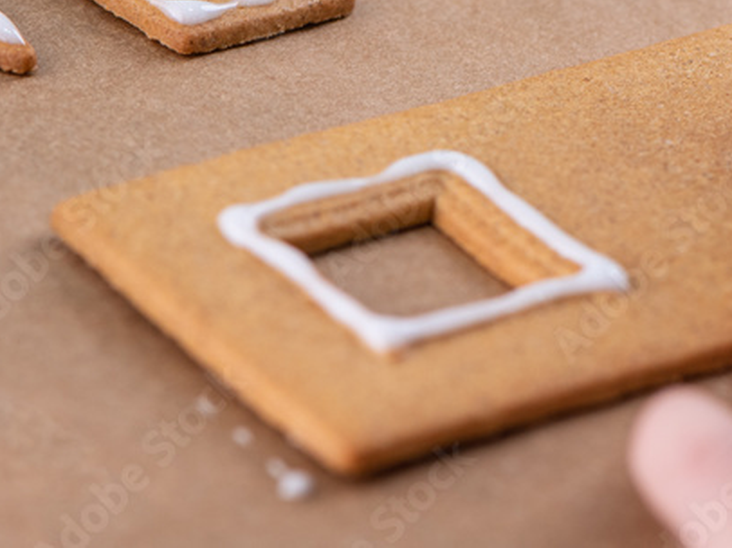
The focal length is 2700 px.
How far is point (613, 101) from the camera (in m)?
0.43
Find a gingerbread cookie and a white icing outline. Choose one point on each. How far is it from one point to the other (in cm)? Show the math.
Gingerbread cookie: pixel (640, 211), depth ≈ 40.4 cm
White icing outline: pixel (430, 321), depth ≈ 37.7 cm
Gap in the image plane ≈ 3.3 cm
Depth gap = 40.4 - 37.7 = 2.7 cm
Distance = sqrt(gap in the image plane^2 + depth gap^2) = sqrt(3.3^2 + 2.7^2) = 4.3 cm
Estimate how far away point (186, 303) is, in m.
0.38
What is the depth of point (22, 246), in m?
0.40
